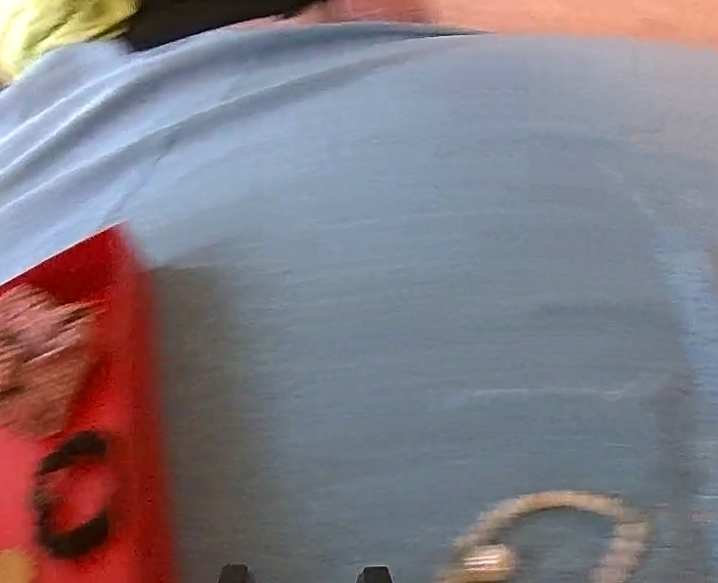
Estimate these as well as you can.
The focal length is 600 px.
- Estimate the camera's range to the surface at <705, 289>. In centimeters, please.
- roughly 22.3 centimeters
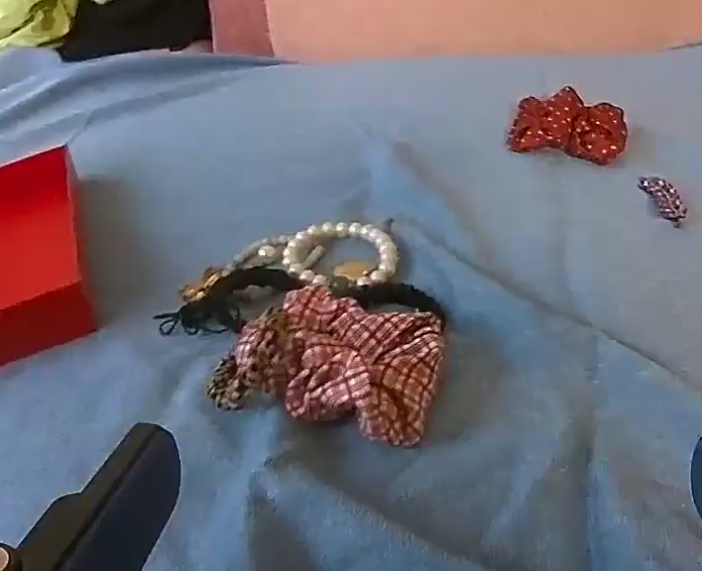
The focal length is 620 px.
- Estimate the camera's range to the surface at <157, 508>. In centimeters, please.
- roughly 9.9 centimeters
